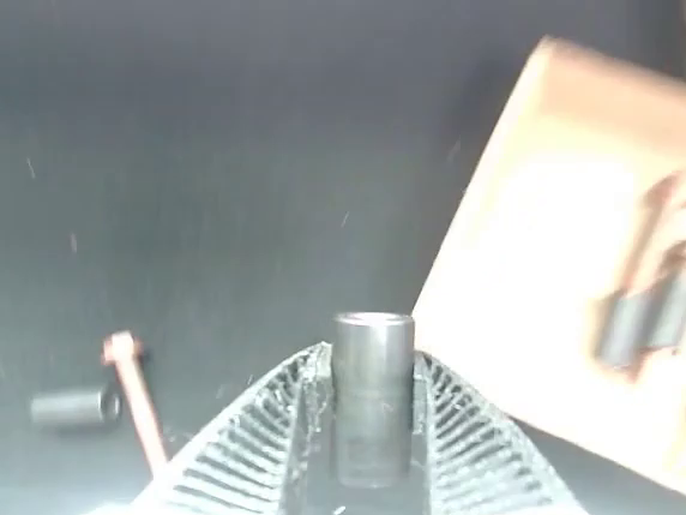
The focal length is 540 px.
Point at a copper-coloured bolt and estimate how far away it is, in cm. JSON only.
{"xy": [121, 347], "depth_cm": 26.2}
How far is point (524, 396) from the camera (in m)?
0.245
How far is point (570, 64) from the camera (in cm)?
25.2
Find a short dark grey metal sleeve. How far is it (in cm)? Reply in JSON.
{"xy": [76, 407], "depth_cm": 26.8}
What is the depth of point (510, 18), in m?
0.276
